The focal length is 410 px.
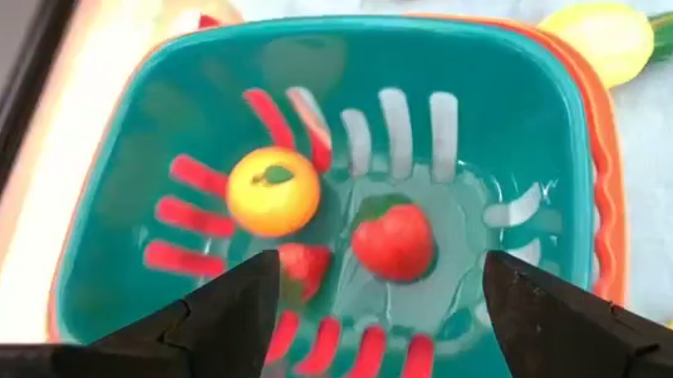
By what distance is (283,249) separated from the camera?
0.771 ft

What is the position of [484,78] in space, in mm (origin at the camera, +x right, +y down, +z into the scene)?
(65, -48, 177)

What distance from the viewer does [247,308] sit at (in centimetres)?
8.1

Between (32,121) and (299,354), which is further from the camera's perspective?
(32,121)

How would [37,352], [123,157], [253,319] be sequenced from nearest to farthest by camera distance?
1. [37,352]
2. [253,319]
3. [123,157]

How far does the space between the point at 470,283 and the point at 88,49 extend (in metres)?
0.386

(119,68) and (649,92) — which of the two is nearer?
(649,92)

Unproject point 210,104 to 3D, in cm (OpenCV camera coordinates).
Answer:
(-7.3, -4.8, 23.7)

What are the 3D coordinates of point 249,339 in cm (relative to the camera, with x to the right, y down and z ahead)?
(-1.8, 3.1, 8.2)

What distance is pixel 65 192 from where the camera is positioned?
32.8cm

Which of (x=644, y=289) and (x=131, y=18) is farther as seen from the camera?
(x=131, y=18)

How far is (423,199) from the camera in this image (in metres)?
0.245

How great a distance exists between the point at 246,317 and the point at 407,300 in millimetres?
163

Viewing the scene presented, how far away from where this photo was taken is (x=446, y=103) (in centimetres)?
20.3

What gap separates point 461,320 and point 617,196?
106mm

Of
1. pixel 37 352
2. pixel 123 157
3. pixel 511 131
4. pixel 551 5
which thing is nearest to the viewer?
pixel 37 352

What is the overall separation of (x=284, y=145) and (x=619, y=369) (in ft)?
0.760

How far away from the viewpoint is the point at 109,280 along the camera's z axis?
202 mm

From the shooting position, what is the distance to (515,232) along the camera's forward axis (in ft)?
0.691

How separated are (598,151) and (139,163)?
0.711 ft

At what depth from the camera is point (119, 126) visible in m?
0.213

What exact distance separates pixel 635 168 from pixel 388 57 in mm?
151

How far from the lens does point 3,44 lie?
16.85 inches
